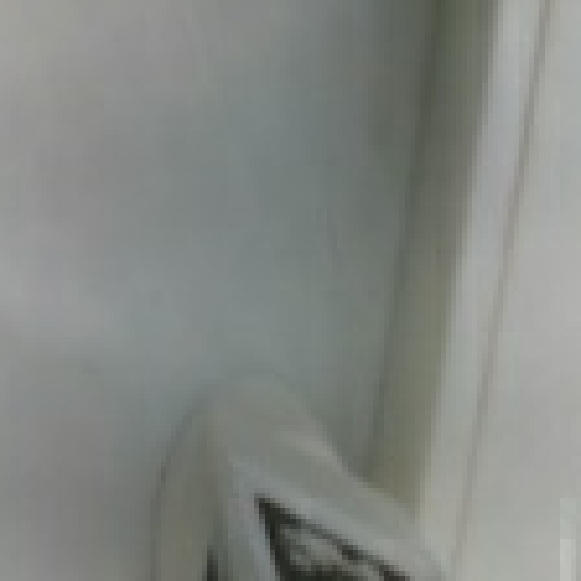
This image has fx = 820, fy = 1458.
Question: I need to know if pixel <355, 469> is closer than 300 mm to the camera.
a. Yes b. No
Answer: a.

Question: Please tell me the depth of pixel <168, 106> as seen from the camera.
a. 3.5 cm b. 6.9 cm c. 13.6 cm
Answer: c.

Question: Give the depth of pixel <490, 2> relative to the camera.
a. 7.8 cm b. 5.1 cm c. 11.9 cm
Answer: c.

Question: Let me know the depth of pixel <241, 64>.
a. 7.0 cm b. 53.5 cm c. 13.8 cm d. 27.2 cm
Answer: c.

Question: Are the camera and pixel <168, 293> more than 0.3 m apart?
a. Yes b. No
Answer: b.

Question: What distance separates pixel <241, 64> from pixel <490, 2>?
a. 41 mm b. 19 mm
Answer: a.

